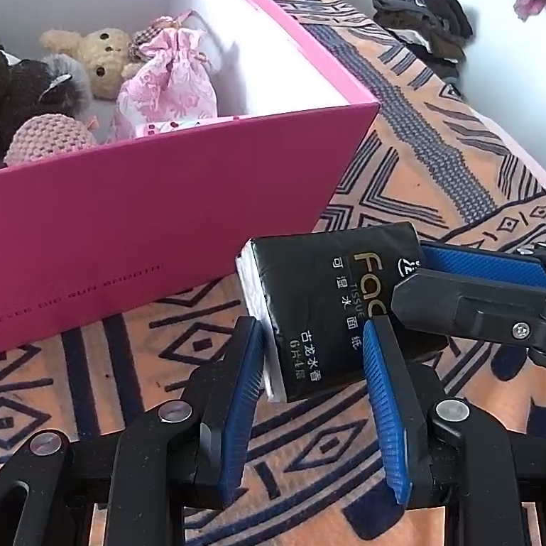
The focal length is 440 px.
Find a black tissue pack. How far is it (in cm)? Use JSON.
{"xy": [336, 307], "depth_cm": 12.6}
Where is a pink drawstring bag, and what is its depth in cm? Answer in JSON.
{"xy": [169, 80], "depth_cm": 24.6}
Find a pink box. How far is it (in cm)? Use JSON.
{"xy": [66, 243], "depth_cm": 13.5}
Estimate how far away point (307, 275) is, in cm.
12.6
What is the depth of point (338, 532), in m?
0.156
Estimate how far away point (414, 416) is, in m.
0.077
